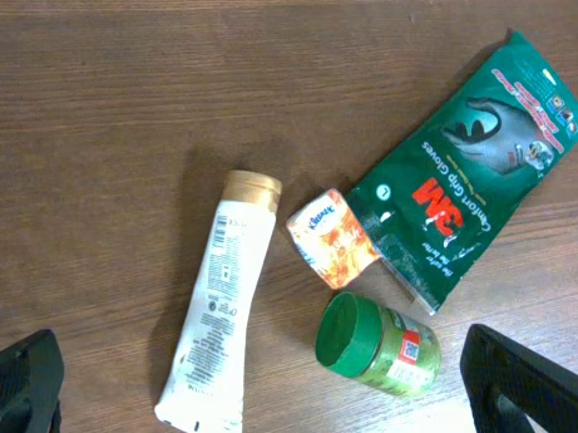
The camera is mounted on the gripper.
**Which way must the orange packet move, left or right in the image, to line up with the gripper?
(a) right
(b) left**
b

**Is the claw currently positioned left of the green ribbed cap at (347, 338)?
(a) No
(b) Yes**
b

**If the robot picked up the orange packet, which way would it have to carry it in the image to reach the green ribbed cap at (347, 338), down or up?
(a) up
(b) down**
b

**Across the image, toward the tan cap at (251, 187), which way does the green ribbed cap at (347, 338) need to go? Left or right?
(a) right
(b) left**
b

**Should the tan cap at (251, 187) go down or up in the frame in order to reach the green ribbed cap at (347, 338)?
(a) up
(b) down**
b

